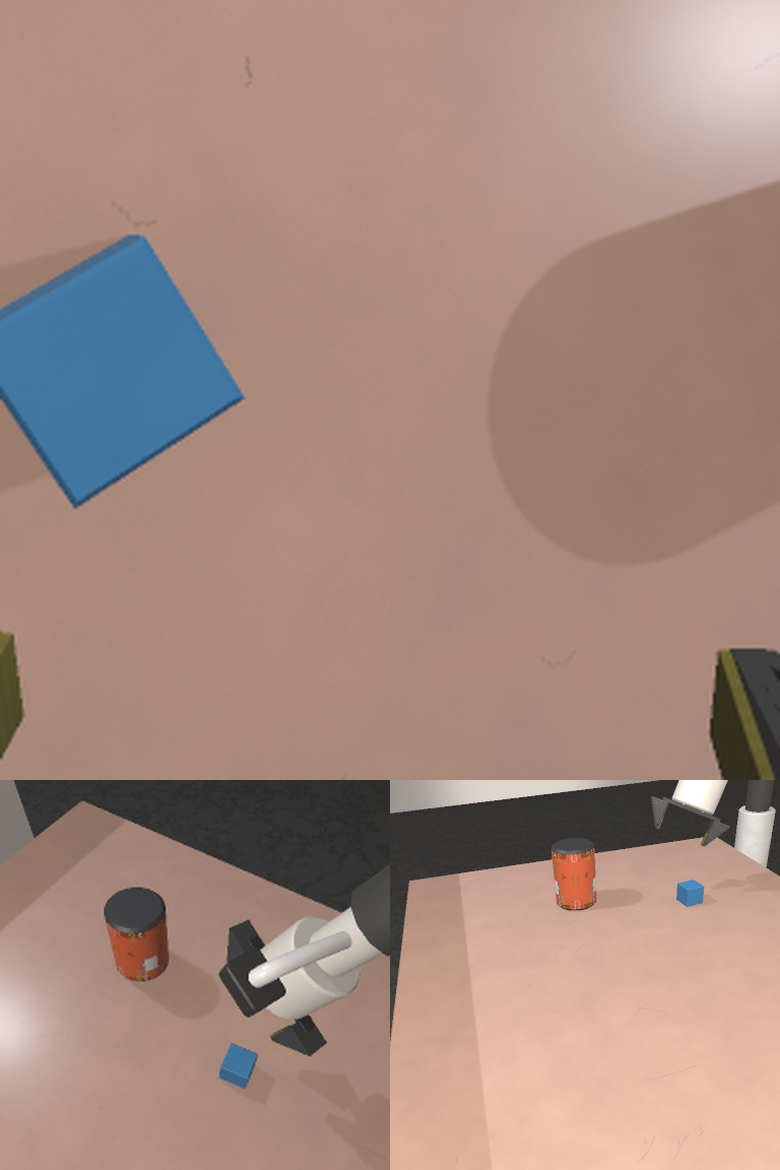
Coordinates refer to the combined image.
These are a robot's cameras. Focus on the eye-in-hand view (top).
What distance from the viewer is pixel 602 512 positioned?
261mm

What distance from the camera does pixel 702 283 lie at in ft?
0.857

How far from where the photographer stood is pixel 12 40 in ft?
0.678

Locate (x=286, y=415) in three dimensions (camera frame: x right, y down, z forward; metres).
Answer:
(-0.021, 0.005, 0.234)

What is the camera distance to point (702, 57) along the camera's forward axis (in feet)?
0.828

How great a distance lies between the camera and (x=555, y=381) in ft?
0.829

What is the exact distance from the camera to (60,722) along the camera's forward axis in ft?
0.754

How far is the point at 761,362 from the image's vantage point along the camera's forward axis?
0.269m

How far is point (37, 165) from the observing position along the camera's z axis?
8.34 inches

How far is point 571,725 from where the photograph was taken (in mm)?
266
